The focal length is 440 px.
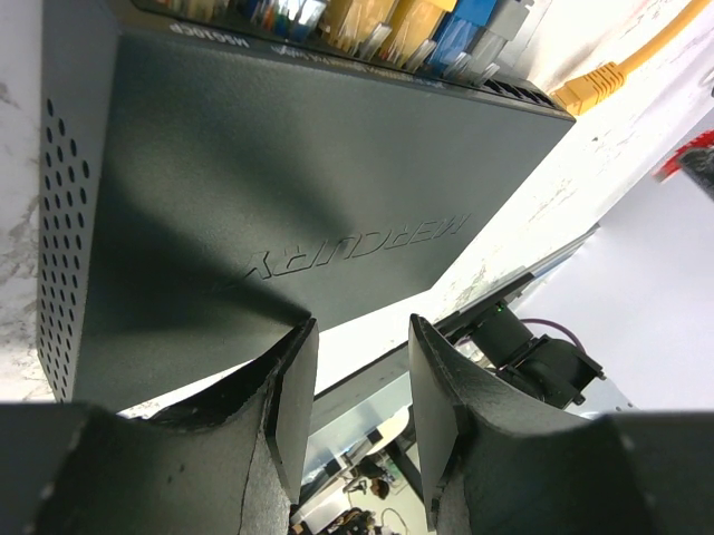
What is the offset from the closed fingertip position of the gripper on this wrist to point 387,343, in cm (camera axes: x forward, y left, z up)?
(23.5, -2.3, -4.6)

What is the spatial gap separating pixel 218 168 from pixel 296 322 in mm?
78

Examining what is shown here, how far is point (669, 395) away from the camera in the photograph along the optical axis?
0.719 meters

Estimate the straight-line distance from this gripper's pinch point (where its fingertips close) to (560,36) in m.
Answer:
0.129

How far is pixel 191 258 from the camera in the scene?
0.082m

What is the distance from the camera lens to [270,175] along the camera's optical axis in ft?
0.255

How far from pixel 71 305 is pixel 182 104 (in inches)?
1.84

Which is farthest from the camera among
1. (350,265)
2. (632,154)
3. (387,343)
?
(632,154)

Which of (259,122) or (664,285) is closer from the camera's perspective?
(259,122)

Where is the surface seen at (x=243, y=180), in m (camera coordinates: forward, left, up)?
(0.075, 0.020, 0.015)

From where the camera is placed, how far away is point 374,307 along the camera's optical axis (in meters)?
0.178

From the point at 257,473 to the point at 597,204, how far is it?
1.804 feet

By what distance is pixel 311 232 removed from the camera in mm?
102

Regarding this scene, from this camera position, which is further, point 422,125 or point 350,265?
point 350,265

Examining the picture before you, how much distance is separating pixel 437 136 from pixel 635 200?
694 millimetres

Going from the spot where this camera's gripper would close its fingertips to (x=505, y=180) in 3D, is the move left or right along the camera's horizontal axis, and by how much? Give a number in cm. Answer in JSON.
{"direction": "right", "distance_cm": 5.4}

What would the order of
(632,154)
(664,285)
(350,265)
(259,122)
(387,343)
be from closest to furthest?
(259,122), (350,265), (387,343), (632,154), (664,285)

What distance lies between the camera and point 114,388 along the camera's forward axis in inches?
3.92

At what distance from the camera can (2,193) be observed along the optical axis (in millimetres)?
78

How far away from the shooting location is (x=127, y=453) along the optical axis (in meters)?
0.039

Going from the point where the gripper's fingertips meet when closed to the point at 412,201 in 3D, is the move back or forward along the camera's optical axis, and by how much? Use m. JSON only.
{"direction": "back", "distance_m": 0.026}

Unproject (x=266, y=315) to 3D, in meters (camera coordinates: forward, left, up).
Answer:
(0.121, 0.027, -0.013)

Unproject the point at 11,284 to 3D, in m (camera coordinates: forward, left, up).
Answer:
(0.094, 0.076, -0.003)

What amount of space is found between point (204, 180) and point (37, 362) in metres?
0.090

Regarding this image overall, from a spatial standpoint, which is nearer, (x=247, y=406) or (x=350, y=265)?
(x=247, y=406)

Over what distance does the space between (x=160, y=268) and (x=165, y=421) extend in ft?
0.090

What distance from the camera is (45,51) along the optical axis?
6.3 centimetres
